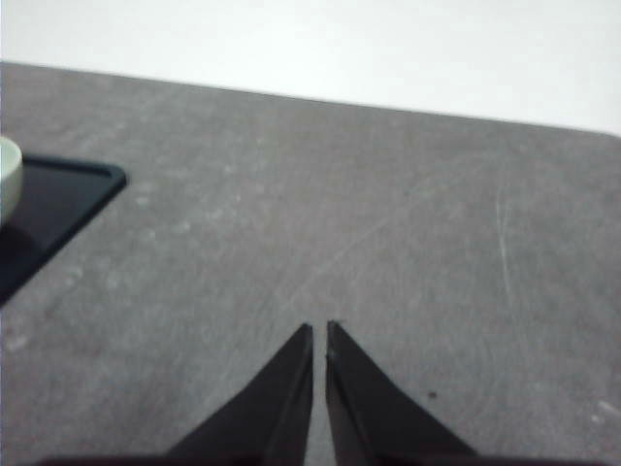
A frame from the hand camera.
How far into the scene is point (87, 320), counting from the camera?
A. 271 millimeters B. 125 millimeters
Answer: A
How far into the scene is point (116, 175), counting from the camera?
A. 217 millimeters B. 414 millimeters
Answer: B
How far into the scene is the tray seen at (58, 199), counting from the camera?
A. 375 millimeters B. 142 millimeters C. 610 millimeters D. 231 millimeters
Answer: A
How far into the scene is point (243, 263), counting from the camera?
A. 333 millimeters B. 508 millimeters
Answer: A
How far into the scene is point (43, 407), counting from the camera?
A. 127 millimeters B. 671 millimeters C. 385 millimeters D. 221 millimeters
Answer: D
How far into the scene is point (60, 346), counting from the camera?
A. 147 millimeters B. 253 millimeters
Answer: B
